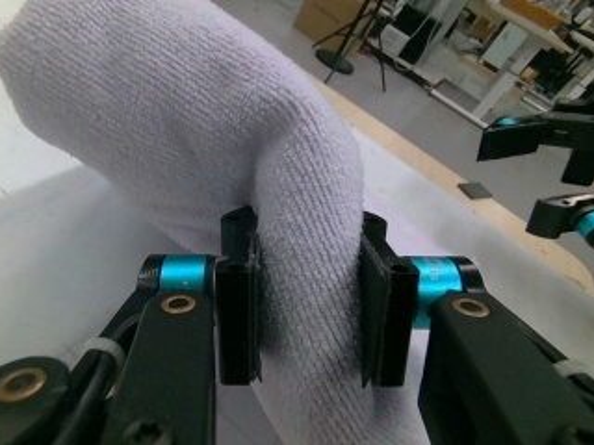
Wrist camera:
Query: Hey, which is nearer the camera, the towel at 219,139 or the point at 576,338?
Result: towel at 219,139
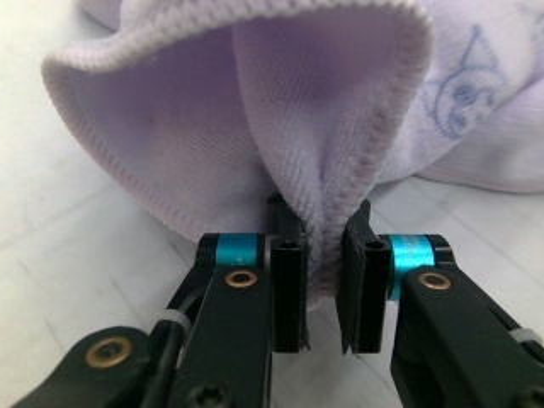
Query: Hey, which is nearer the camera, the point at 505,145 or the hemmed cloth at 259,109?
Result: hemmed cloth at 259,109
